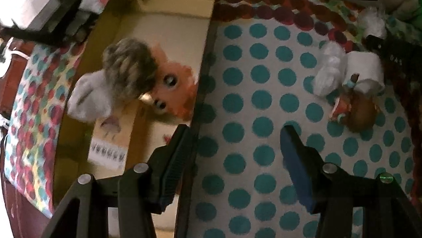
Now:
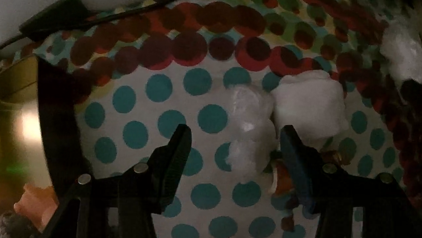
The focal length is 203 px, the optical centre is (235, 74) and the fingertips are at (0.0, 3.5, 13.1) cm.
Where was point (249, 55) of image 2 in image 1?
[335, 38]
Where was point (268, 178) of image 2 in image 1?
[330, 106]
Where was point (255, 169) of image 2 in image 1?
[325, 96]
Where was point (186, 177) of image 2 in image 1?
[282, 85]
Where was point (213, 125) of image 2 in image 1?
[307, 63]
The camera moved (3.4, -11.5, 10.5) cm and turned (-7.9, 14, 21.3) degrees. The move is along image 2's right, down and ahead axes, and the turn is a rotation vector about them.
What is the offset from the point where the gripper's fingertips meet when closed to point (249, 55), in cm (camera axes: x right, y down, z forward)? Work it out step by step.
Same point in image 1: (335, 38)
Lens distortion: too large to triangulate
Estimated depth ~ 18.6 cm
Right of the camera = (x - centre x) * depth / focal length = (249 - 235) * 18.6 / 203 = 1.3 cm
Down from the camera = (y - centre y) * depth / focal length = (55 - 74) * 18.6 / 203 = -1.7 cm
Offset = (right, down, depth) - fingertips = (1.3, -1.7, 18.6) - (0.0, 3.5, 13.1) = (1.3, -5.2, 5.5) cm
Between the fingers? no
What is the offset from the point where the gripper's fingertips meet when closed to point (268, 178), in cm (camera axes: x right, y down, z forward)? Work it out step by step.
Same point in image 1: (330, 106)
Lens distortion: too large to triangulate
Estimated depth ~ 15.5 cm
Right of the camera ~ 2.8 cm
Down from the camera ~ 8.8 cm
Offset = (right, down, depth) - fingertips = (2.8, 8.8, 15.5) - (0.0, 3.5, 13.1) = (2.8, 5.3, 2.4) cm
Between the fingers? no
